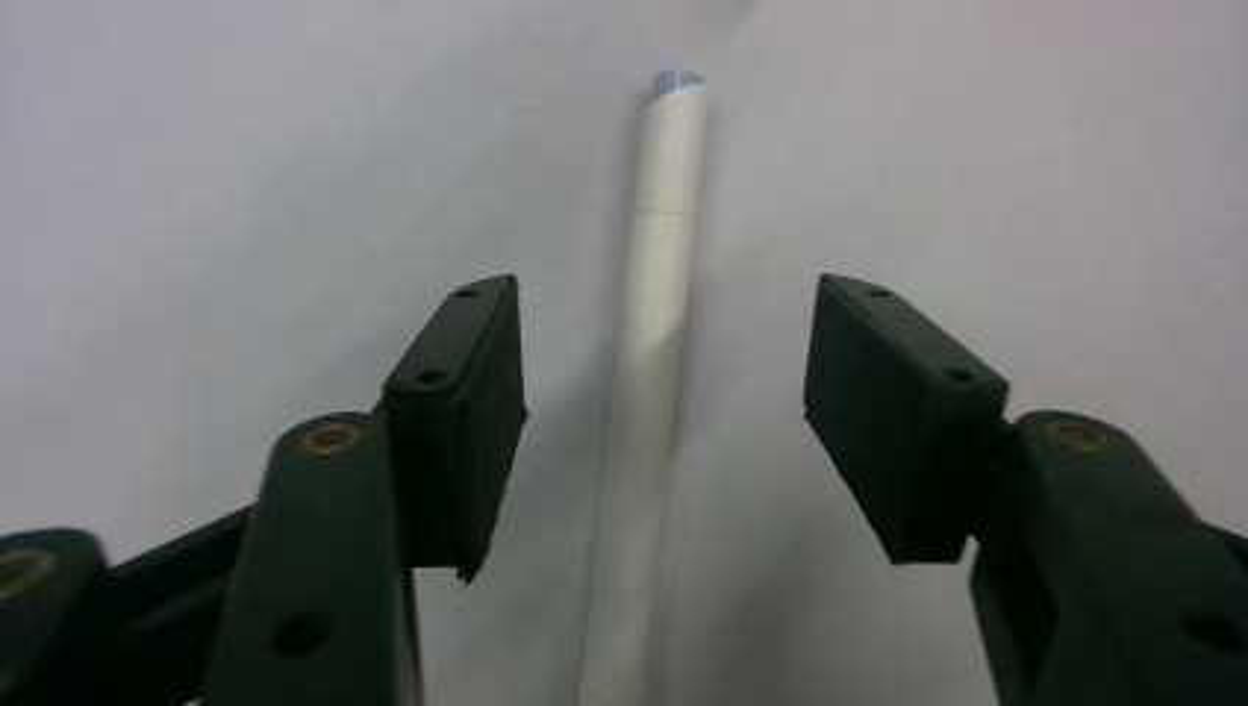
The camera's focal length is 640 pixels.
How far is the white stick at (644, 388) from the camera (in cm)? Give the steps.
Real size ≈ 1.2 cm
Opposite edges: (615, 386), (676, 392)
Size in the image = √((676 − 615)² + (392 − 386)²) = 61 px
Depth = focal length × real size ÷ size in the image = 640 × 1.2 ÷ 61 = 12.6 cm
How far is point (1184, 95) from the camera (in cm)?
13.5
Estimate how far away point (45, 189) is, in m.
0.14
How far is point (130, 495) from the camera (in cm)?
13.5
